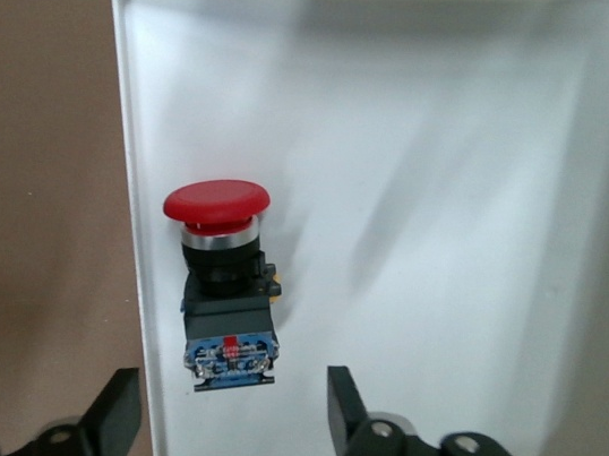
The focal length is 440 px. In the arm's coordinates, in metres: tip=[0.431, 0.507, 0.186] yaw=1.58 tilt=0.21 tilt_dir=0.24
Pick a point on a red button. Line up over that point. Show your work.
Red button: pixel (224, 281)
Spot straight below the gripper: (233, 284)
Error right in the picture ≈ -0.004 m
Error up in the picture ≈ 0.002 m
Picture right, in the arm's axes = (cos(yaw), sin(yaw)) = (cos(1.58), sin(1.58)) = (-0.009, 1.000)
Picture up, in the arm's axes = (-sin(yaw), cos(yaw)) = (-1.000, -0.009)
Move = error right × picture right + error up × picture up = -0.004 × (-0.009, 1.000) + 0.002 × (-1.000, -0.009) = (-0.002, -0.004) m
Goal = tip + move = (0.431, 0.507) + (-0.002, -0.004) = (0.429, 0.503) m
Length of the move = √((-0.002)² + (-0.004)²) = 0.004 m
Lined up before the move (within 0.02 m)? 0.004 < 0.02, so yes
